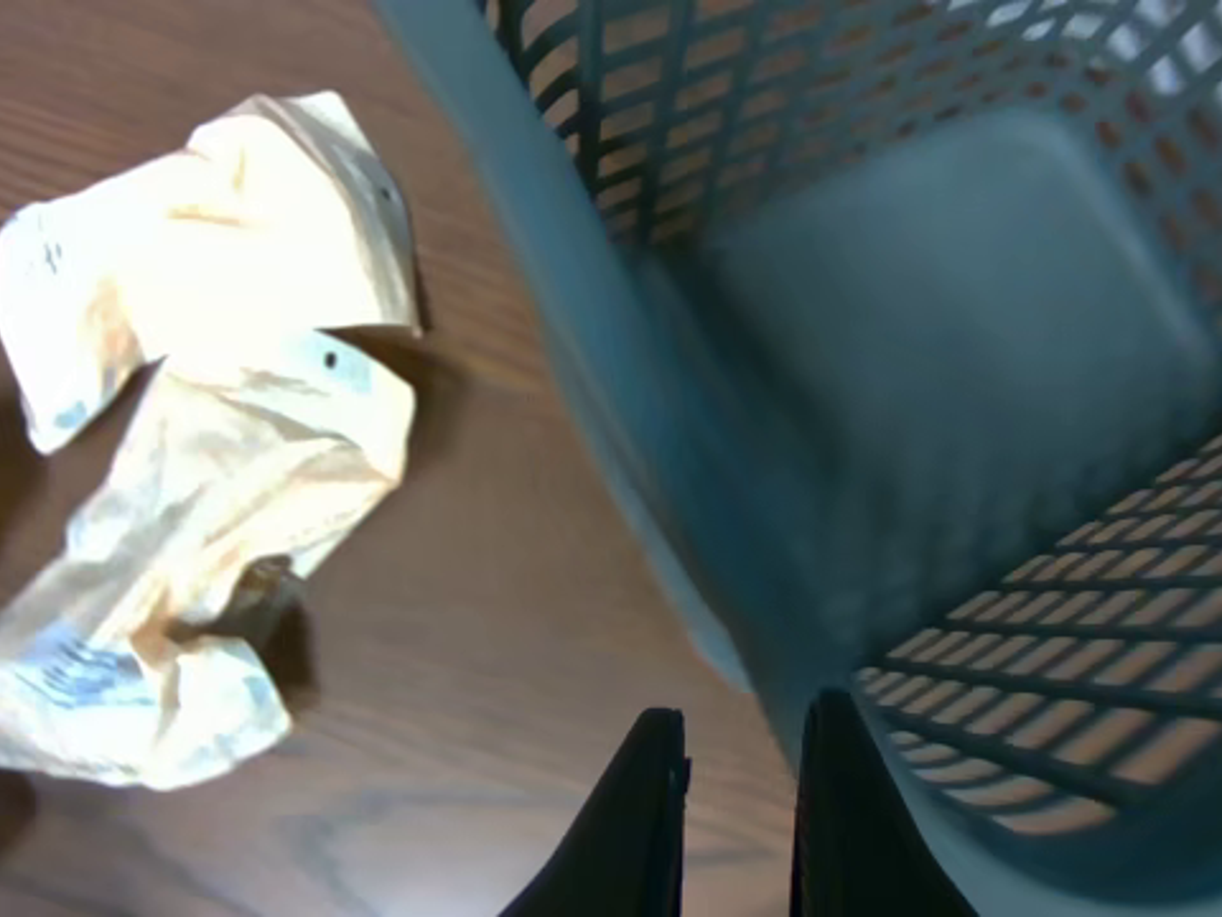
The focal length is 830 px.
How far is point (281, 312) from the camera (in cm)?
37.8
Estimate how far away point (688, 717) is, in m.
0.406
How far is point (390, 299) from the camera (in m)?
0.391
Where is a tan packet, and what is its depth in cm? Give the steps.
Position in the image: (103, 699)
Edge pixels: (56, 775), (365, 358)
Size in the image = sqrt((365 - 56)^2 + (775 - 358)^2) = 519 px
Real size ≈ 20.7 cm
Depth = focal length * real size / size in the image = 830 * 20.7 / 519 = 33.1 cm
